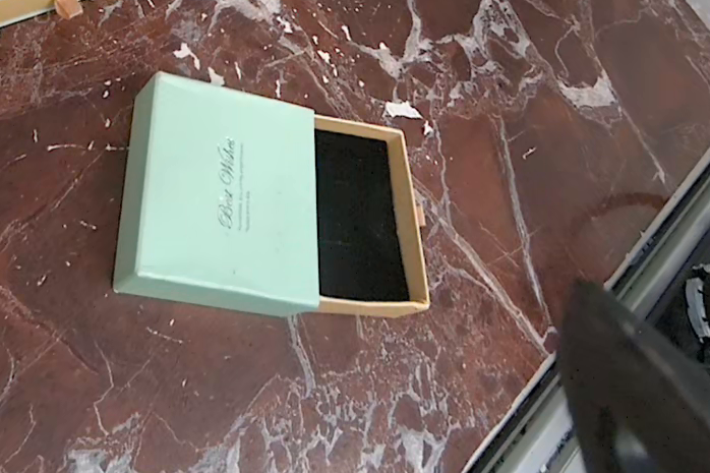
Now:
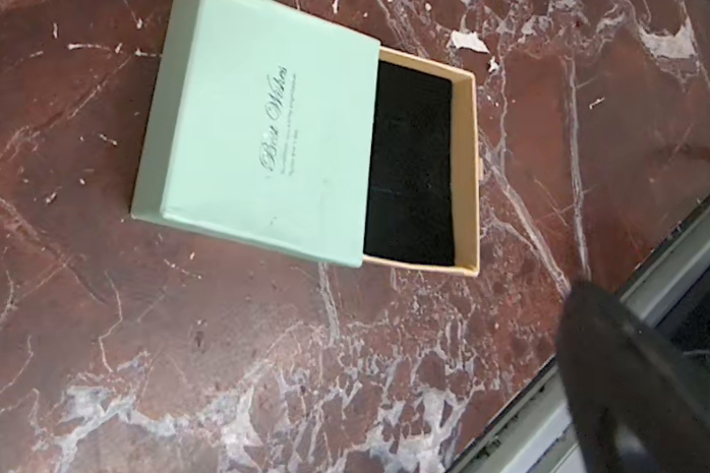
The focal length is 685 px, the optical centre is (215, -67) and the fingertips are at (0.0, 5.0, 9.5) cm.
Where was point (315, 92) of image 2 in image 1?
[261, 158]
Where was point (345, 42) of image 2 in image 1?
[283, 113]
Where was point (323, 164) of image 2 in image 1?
[275, 219]
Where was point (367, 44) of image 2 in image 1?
[303, 113]
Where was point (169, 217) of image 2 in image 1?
[143, 277]
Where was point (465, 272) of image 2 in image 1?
[421, 308]
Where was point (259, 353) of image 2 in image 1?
[242, 408]
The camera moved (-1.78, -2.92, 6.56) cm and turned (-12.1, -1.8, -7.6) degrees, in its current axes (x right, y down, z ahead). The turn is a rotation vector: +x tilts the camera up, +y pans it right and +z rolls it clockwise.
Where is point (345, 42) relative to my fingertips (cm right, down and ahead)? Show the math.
In image 1: (283, 113)
Lens distortion: small, but non-square pixels can throw off triangulation
Depth ≈ 31.0 cm
Right of the camera ≈ 5.9 cm
Down from the camera ≈ 4.6 cm
Offset = (right, down, depth) − fingertips = (5.9, 4.6, 31.0) − (0.0, 5.0, 9.5) = (5.9, -0.4, 21.5) cm
Between the fingers? no
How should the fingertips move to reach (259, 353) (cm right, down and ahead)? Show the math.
In image 1: (242, 408)
Lens distortion: small
With the camera's turn undone = (242, 408) rotated by (12.1, 1.8, 7.6) degrees = (212, 220)
Shift in y = 220 − 353 = -133 px
Pixels from centre = 220 − (-67) = 287 px
Depth = (focal length × move down − pixels from centre × move ahead) / shift = (685 × (-2.92) − 287 × 6.56) / (-133) = (-2000.2 − 1882.72) / (-133) = -3882.92 / (-133) = 29.2 cm
Right of the camera ≈ 1.9 cm
Down from the camera ≈ 16.8 cm
Offset = (right, down, depth) − fingertips = (1.9, 16.8, 29.2) − (0.0, 5.0, 9.5) = (1.9, 11.8, 19.7) cm
Between the fingers? no
